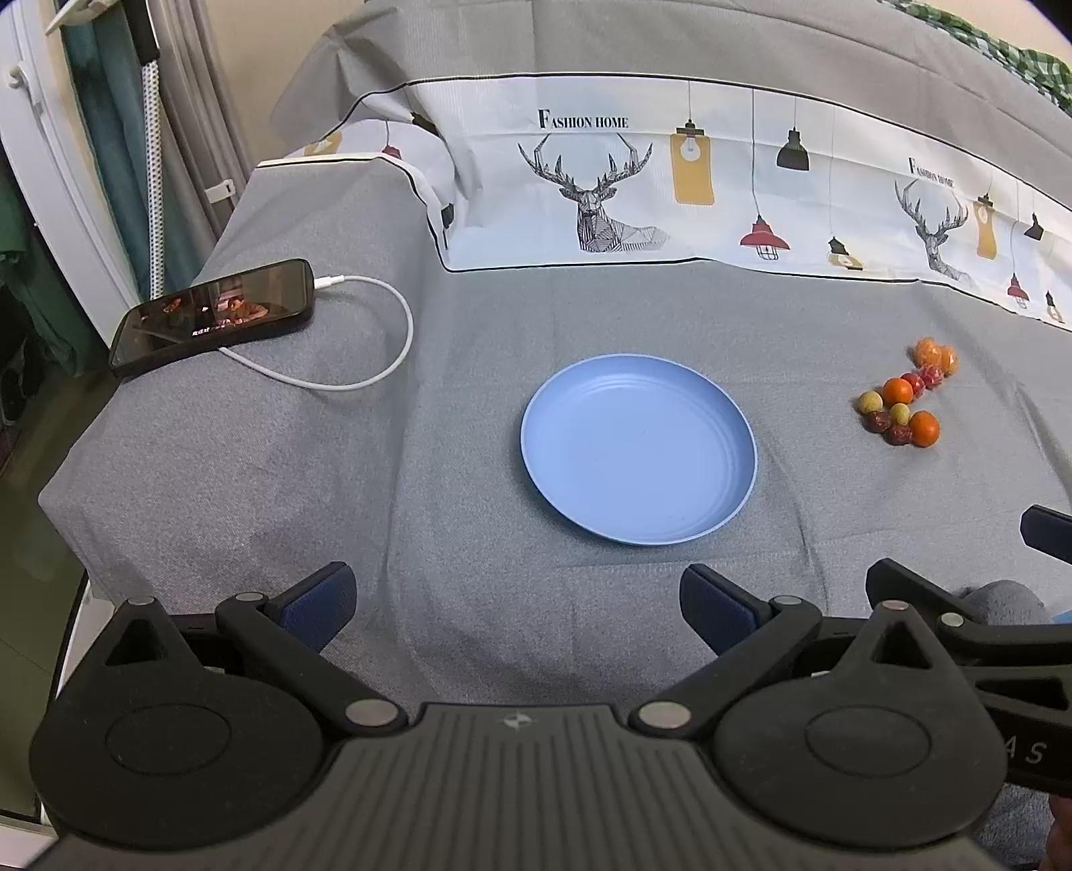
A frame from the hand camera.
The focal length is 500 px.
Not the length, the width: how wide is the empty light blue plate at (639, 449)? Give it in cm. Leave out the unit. 19.7
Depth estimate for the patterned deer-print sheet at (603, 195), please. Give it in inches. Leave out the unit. 24.4
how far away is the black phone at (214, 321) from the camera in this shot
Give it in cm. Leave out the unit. 28.4
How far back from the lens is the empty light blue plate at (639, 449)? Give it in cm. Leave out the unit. 41.2
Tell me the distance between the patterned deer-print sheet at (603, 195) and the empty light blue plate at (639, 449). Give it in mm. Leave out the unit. 407
